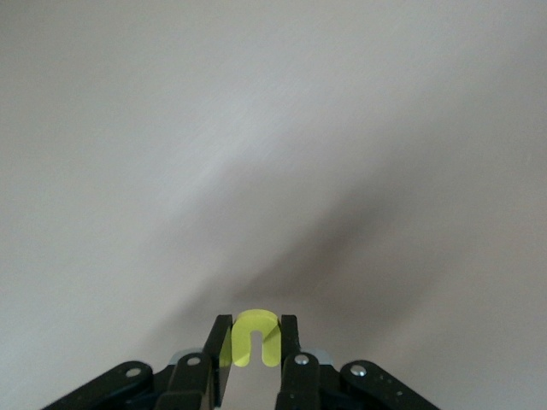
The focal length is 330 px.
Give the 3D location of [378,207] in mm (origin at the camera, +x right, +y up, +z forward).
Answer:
(67, 1, 216)

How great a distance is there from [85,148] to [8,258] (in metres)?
0.089

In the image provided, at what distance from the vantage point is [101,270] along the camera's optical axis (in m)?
0.216

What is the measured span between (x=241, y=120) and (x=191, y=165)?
1.68 inches

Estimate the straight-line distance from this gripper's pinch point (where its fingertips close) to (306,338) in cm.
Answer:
7.1

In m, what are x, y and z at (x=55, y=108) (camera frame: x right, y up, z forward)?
(-0.139, 0.063, 0.206)

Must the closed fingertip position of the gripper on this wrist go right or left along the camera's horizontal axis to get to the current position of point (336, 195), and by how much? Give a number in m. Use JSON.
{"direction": "right", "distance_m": 0.049}

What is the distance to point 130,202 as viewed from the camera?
0.212 metres

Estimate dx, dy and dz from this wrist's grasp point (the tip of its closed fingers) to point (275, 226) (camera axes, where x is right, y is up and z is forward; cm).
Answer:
(1.0, 5.1, 5.2)

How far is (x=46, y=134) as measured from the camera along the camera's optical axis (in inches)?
8.15

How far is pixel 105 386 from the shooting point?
0.333 ft

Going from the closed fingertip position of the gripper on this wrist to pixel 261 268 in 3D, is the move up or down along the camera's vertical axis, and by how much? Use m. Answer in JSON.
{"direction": "up", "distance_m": 0.023}

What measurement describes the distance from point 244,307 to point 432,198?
14.4cm

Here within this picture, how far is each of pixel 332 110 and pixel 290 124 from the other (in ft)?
0.092

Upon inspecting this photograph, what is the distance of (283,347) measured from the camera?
0.427 ft

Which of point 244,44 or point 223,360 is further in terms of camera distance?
point 244,44

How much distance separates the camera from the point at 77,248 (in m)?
0.214

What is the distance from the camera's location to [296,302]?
0.724 ft

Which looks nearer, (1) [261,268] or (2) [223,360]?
(2) [223,360]

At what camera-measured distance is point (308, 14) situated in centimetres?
20.5

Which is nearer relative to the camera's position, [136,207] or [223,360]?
[223,360]

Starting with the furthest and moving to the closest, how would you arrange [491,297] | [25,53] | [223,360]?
[491,297]
[25,53]
[223,360]

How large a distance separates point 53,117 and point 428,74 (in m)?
0.239

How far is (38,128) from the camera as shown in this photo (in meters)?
0.207

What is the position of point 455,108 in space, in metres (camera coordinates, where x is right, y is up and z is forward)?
(0.116, 0.065, 0.212)

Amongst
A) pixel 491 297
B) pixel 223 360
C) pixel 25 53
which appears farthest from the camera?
pixel 491 297

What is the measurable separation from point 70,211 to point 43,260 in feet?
0.124
